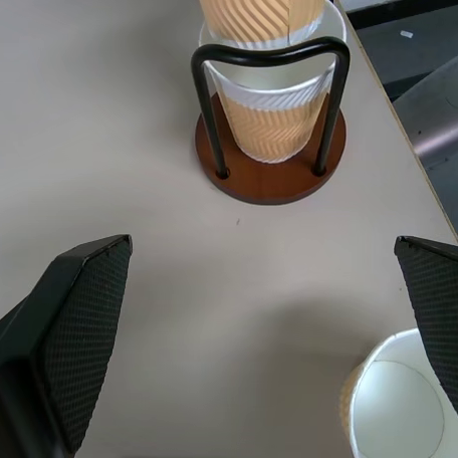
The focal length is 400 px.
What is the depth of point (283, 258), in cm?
26.1
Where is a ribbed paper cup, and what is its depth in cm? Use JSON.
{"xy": [253, 11], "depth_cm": 15.1}
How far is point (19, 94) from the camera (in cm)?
32.7
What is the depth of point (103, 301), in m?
0.08
